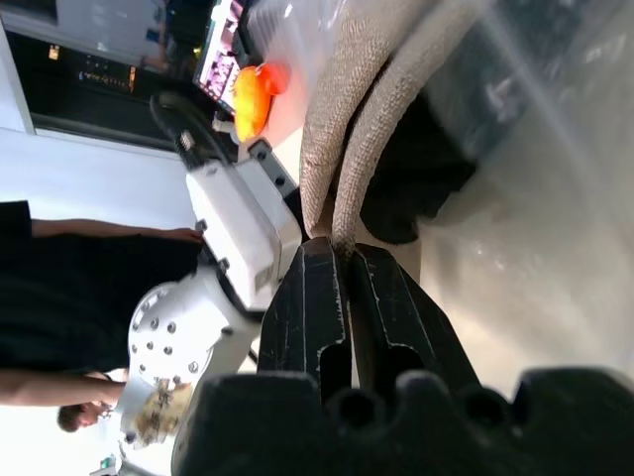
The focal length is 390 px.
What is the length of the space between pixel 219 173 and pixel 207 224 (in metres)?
0.02

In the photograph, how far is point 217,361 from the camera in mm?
196

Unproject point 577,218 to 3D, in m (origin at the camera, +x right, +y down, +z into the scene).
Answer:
(0.116, -0.008, 0.168)

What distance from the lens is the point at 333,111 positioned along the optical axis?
0.09m

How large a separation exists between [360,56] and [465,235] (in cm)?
16.2

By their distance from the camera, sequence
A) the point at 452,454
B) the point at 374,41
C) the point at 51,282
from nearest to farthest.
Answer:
the point at 452,454
the point at 374,41
the point at 51,282

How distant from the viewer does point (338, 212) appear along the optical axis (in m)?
0.09

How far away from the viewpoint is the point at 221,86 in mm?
752

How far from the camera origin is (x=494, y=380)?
19.5 cm

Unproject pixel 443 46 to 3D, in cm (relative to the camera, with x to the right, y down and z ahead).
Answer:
(2.7, -3.9, 7.8)

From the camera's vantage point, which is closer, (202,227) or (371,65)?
(371,65)

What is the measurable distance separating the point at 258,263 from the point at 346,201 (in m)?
0.06

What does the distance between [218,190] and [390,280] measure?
93 mm

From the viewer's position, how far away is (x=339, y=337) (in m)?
0.06

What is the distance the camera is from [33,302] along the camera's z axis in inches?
34.87

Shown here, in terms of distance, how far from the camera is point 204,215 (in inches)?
6.22

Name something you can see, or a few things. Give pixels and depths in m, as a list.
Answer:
- person (59, 298): 0.904 m

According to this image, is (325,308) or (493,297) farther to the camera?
(493,297)
